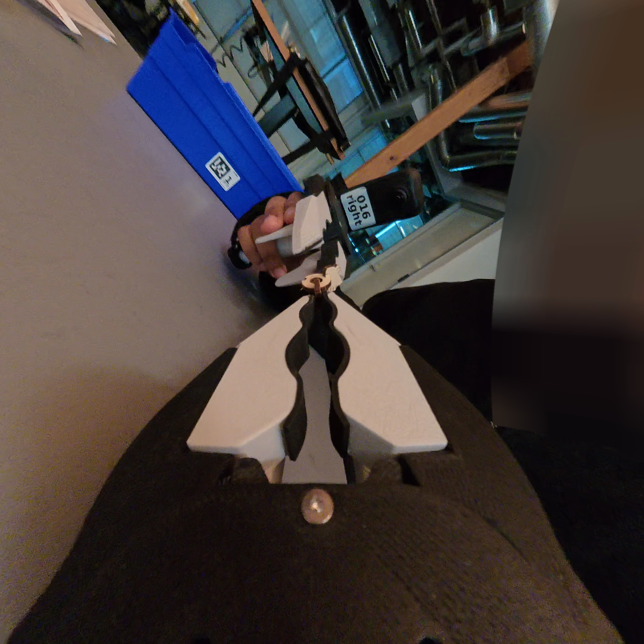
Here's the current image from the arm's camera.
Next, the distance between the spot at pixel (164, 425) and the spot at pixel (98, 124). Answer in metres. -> 0.312
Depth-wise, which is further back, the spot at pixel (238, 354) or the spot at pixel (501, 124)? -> spot at pixel (501, 124)
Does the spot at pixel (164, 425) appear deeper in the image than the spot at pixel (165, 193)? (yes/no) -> no
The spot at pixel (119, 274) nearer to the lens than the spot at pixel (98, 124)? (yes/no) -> yes
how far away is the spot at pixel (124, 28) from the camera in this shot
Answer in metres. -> 2.595
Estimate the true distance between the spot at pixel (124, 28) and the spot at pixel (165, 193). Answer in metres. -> 3.950
